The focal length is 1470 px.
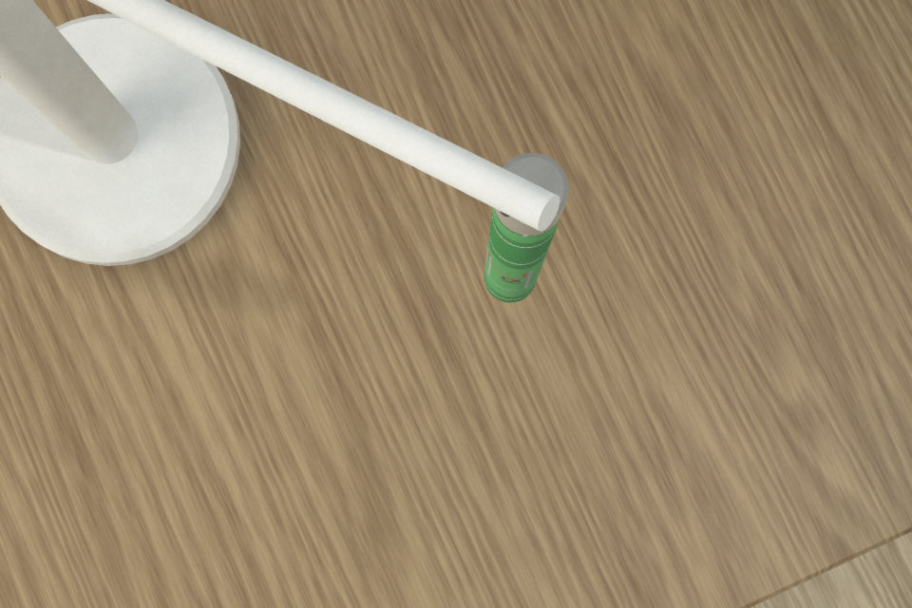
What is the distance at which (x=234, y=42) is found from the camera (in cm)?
29.2

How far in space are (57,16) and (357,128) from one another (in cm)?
38.3

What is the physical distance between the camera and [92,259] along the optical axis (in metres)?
0.596

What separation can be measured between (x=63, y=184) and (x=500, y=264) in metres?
0.310

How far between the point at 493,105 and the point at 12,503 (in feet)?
0.838

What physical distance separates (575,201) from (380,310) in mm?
92

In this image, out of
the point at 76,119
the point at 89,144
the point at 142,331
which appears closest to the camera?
the point at 76,119

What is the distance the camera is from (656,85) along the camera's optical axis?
61.8cm

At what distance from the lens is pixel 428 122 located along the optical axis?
61.5 cm

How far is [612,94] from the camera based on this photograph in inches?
24.29

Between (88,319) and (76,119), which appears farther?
(88,319)

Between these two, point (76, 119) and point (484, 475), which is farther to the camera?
point (484, 475)

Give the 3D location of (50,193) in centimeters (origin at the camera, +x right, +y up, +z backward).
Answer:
(-16.4, 4.5, -59.7)

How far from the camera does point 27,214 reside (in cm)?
59.6

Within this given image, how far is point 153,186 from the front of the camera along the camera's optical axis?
1.961 ft

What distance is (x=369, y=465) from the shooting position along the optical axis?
59.7cm

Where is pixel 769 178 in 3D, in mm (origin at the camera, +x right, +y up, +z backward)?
(130, 52, -612)
